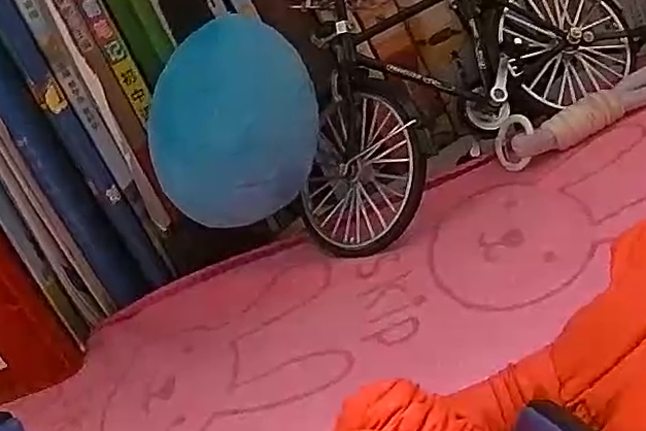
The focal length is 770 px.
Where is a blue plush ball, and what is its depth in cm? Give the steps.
Position in the image: (233, 109)
Endpoints: (233, 15), (233, 227)
Span in the image = 227 - 15 = 212 px
True span ≈ 7.7 cm
Distance = focal length × true span / span in the image = 770 × 7.7 / 212 = 28.0 cm
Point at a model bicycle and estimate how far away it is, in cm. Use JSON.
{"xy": [553, 40], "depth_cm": 29.1}
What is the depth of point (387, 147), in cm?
27.8
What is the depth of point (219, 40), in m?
0.270
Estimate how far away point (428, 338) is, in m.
0.226
